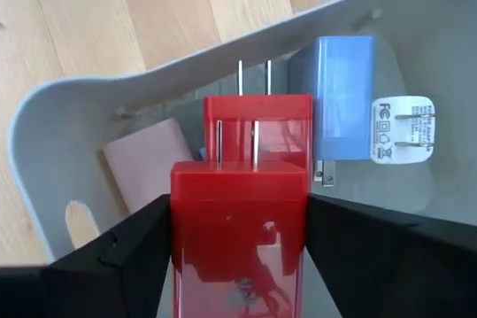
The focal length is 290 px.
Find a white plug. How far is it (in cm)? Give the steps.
Location: (404, 133)
Edges: (402, 96), (402, 164)
Apparent span = 164 - 96 = 68 px
Real span ≈ 3.1 cm
Depth = focal length · real span / apparent span = 290 · 3.1 / 68 = 13.2 cm
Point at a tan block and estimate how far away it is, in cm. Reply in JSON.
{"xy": [146, 159], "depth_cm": 15.3}
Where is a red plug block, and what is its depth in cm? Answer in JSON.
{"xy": [241, 225], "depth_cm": 9.2}
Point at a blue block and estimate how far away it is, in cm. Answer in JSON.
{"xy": [346, 81], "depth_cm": 12.7}
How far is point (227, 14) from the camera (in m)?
0.168
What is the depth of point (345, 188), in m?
0.180
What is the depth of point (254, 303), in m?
0.096
